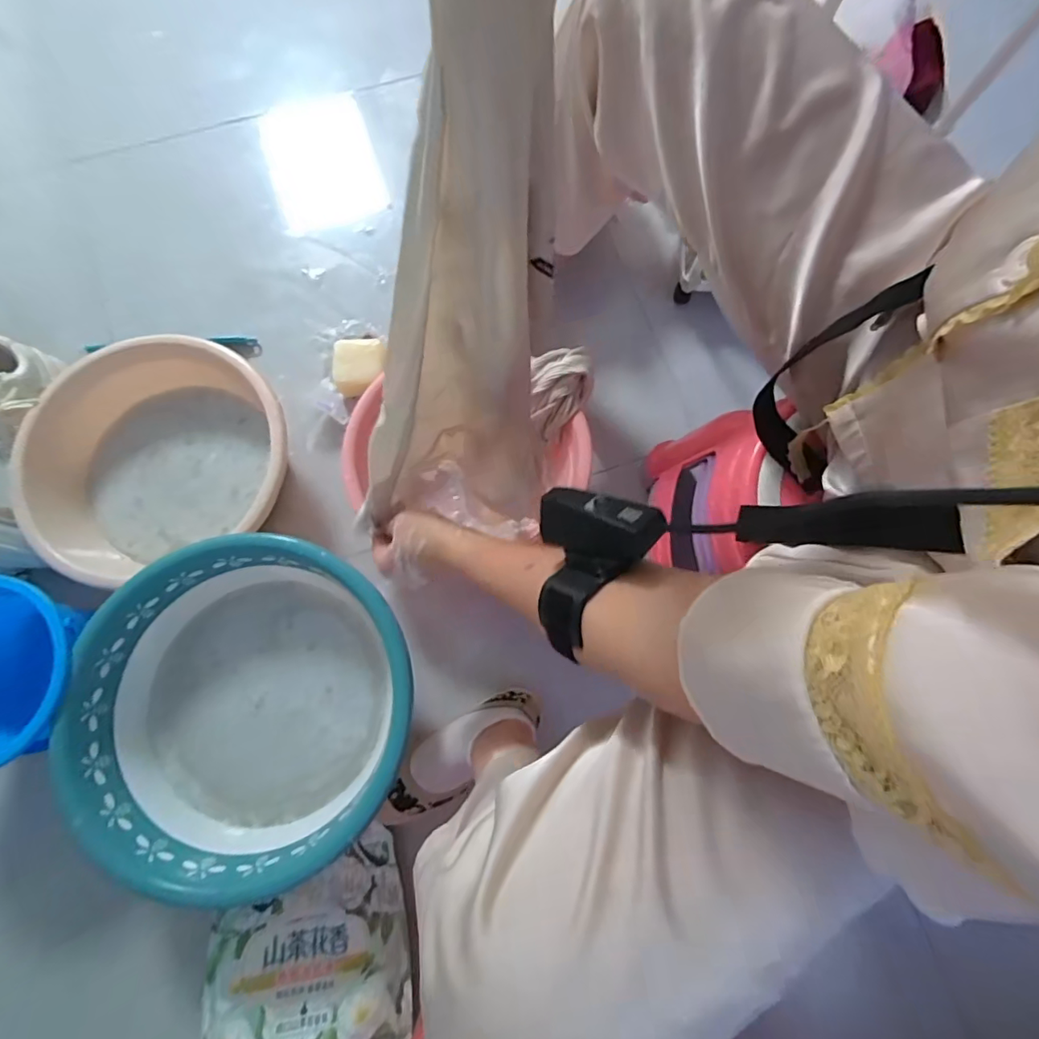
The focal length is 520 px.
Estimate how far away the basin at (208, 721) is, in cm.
59.7
